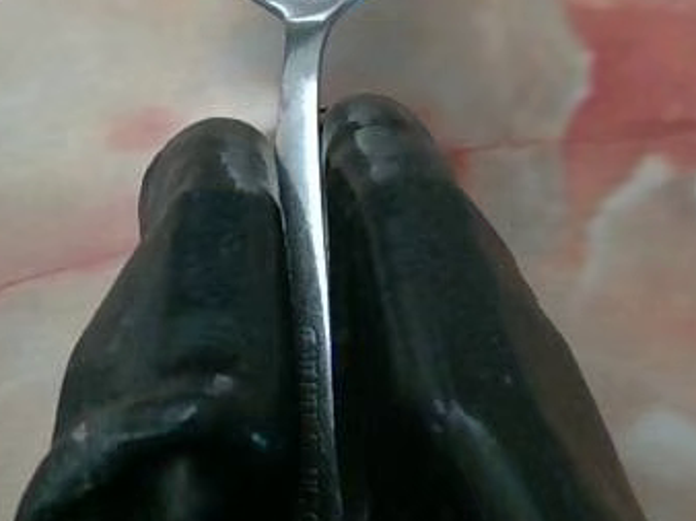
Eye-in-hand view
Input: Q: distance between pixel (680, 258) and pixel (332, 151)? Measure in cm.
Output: around 8 cm
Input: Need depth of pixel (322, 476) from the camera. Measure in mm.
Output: around 72 mm
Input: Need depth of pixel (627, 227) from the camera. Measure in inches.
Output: around 6 in
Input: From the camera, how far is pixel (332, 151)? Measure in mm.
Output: around 91 mm
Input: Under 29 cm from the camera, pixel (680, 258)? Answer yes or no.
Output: yes
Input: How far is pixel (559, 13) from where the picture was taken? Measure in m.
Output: around 0.17 m
